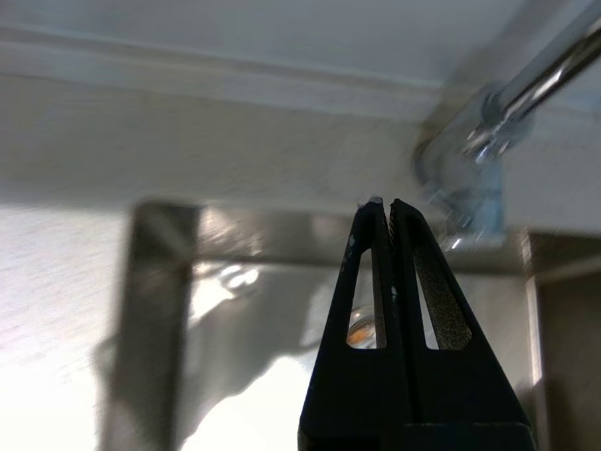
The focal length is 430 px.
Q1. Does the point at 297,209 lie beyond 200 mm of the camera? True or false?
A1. true

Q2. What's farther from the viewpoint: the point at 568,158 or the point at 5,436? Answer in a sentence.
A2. Depth comparison of the point at 568,158 and the point at 5,436: the farther is the point at 568,158.

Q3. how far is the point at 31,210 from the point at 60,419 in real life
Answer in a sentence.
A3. The segment joining the point at 60,419 and the point at 31,210 has a length of 145 mm.

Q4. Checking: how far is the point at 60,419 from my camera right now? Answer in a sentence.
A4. The distance from the camera to the point at 60,419 is 292 mm.

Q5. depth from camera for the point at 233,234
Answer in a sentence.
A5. Looking through the camera, the point at 233,234 is about 375 mm away.

